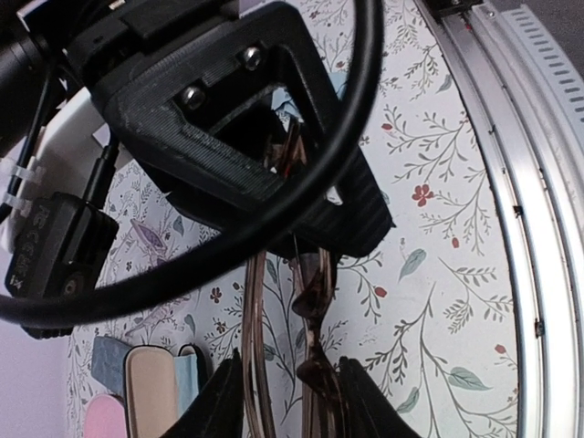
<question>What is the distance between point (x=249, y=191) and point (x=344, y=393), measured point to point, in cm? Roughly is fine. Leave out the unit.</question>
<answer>7</answer>
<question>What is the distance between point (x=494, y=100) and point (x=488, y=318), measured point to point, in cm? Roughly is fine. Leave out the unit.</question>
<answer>19</answer>
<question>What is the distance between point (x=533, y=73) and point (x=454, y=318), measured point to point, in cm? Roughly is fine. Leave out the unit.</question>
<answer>23</answer>
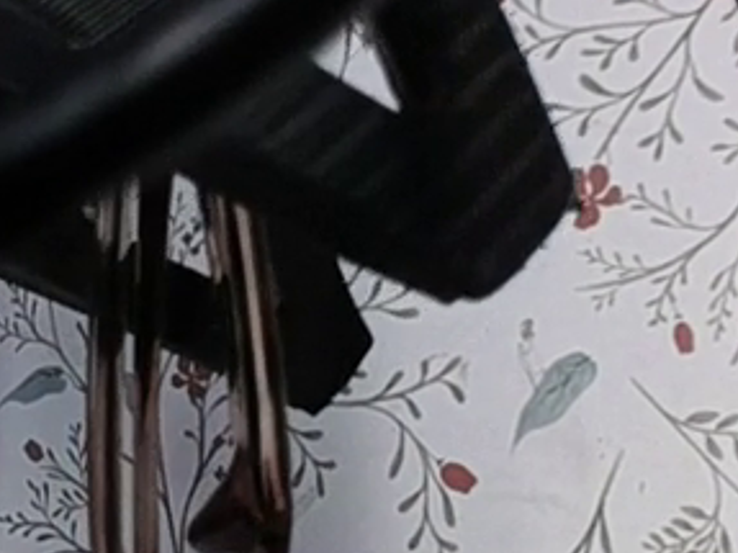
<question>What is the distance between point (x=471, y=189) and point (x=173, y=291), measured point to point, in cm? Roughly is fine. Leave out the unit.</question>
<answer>7</answer>
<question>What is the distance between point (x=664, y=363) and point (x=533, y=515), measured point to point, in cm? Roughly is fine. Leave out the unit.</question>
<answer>5</answer>
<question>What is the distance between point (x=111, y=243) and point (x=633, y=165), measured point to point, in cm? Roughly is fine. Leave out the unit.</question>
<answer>16</answer>
